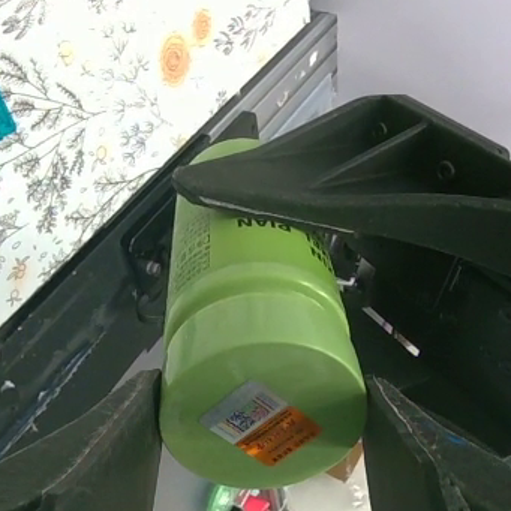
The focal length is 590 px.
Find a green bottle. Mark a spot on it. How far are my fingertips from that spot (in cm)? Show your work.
Where the fingertips would meet: pixel (263, 386), depth ≈ 14.9 cm
Green bottle: pixel (265, 391), depth ≈ 13.0 cm
Forward = object depth - fingertip depth = 13.0 - 14.9 = -1.9 cm
Right of the fingertips ≈ 0.1 cm
Down from the fingertips ≈ -0.1 cm
Total distance = sqrt(forward^2 + right^2 + down^2) = sqrt((-1.9)^2 + 0.1^2 + (-0.1)^2) = 1.9 cm
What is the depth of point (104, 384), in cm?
46.5
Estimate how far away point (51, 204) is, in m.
0.360
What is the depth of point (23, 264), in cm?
35.4
